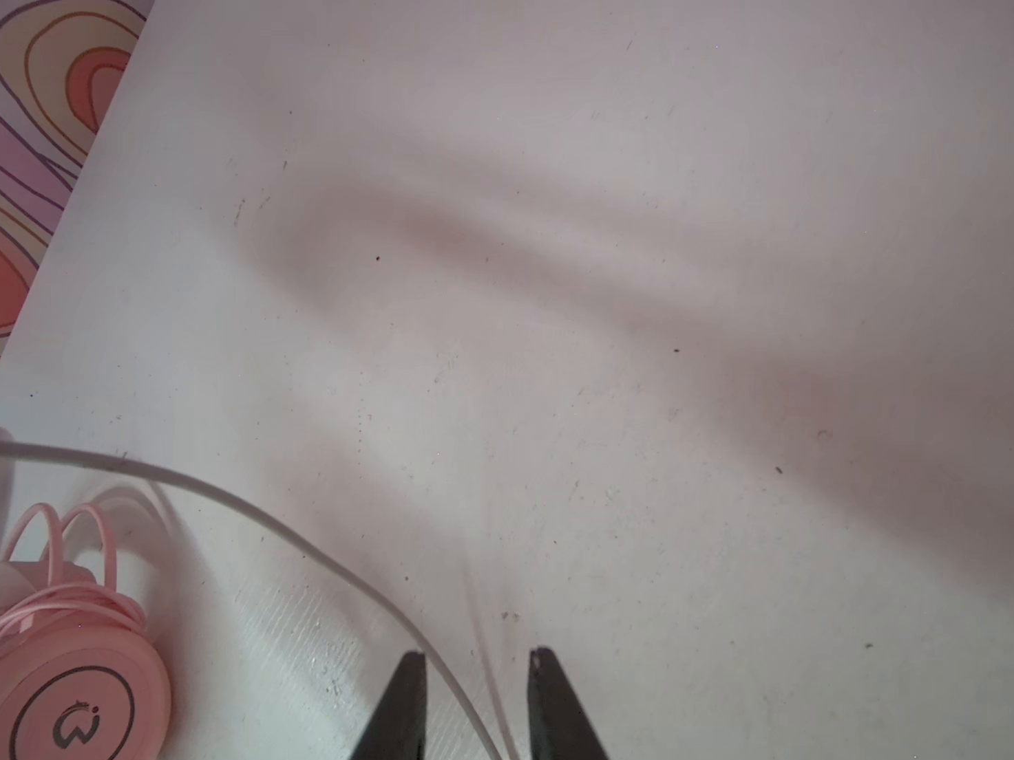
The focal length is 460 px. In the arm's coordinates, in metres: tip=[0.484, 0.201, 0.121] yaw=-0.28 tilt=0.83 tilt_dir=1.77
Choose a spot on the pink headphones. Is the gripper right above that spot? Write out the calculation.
Pink headphones: at (59, 726)
Spot straight below the gripper: (589, 603)
Offset right in the image ≈ -0.265 m
Offset up in the image ≈ -0.065 m
Image right, in the arm's axes = (cos(yaw), sin(yaw)) = (cos(-0.28), sin(-0.28)) = (0.961, -0.276)
Image up, in the arm's axes = (-sin(yaw), cos(yaw)) = (0.276, 0.961)
Move = offset right × image right + offset up × image up = -0.265 × (0.961, -0.276) + (-0.065) × (0.276, 0.961) = (-0.273, 0.011) m
Goal = tip + move = (0.484, 0.201) + (-0.273, 0.011) = (0.211, 0.212) m
Distance to move = √((-0.273)² + 0.011²) = 0.273 m
Lined up (within 0.02 m)? 0.273 ≥ 0.02, so no
